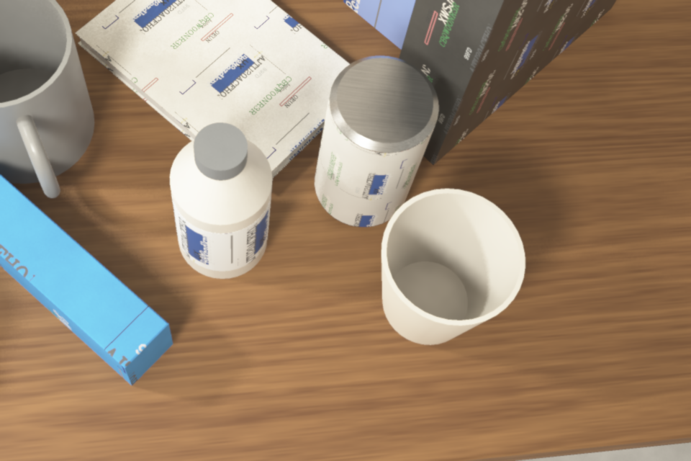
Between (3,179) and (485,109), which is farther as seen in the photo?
(485,109)

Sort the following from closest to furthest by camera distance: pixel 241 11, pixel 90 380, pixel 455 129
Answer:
pixel 90 380 → pixel 455 129 → pixel 241 11

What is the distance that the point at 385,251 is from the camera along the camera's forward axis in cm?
57.4

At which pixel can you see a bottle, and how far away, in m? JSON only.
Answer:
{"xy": [222, 202], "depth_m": 0.554}

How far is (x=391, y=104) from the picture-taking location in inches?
22.57

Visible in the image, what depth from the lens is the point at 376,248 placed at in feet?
2.197

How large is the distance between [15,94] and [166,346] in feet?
0.707

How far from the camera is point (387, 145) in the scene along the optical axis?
56.4 centimetres

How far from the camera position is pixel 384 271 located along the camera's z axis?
574 mm

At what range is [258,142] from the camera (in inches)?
26.59

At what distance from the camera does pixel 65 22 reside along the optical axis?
0.593m

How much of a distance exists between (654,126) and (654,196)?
59mm

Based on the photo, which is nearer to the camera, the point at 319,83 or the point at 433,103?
the point at 433,103

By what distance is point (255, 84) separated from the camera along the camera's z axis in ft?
2.273

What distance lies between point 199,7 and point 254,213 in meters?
0.218

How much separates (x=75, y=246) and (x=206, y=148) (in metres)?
0.123

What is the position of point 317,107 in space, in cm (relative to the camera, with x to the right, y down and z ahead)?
(-2.0, -8.8, 69.1)

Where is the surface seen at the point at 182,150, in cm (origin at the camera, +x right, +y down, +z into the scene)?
(-9.7, -4.7, 57.6)

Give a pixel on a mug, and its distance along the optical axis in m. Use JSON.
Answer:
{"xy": [46, 106], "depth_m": 0.589}
